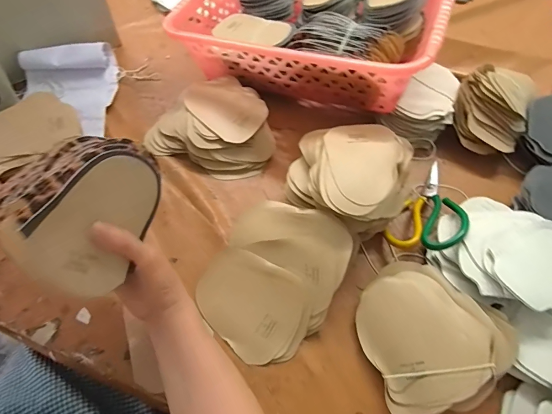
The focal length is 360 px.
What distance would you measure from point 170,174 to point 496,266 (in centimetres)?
46.0

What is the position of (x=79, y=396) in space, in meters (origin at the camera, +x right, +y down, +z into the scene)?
(-0.262, 0.253, 0.478)

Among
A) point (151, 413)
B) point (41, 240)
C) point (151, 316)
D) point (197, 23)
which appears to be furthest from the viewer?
point (197, 23)

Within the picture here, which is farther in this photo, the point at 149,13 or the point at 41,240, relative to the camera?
the point at 149,13

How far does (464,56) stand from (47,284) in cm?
89.5

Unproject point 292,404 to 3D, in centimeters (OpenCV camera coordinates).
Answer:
(1.9, 22.3, 40.1)

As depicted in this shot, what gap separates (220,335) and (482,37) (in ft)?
2.702

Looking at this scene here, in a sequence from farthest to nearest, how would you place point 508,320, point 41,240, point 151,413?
point 151,413, point 508,320, point 41,240

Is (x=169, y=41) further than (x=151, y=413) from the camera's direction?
Yes

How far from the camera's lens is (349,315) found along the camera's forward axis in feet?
1.471

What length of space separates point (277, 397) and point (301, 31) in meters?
0.494

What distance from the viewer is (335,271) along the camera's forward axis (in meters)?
0.430

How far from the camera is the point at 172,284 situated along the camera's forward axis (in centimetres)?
37.9

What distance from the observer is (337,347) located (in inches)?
17.01

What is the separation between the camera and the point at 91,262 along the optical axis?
1.099 ft

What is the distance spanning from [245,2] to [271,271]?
0.492 metres

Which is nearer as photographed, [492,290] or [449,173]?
[492,290]

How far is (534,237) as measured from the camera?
43.9 cm

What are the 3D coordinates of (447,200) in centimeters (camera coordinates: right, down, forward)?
(24.2, -0.9, 50.0)

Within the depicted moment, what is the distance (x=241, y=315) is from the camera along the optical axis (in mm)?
436

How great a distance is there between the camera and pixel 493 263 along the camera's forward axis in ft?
1.396

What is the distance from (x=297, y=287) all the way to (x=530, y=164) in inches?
16.47

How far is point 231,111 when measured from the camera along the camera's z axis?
56.1 cm
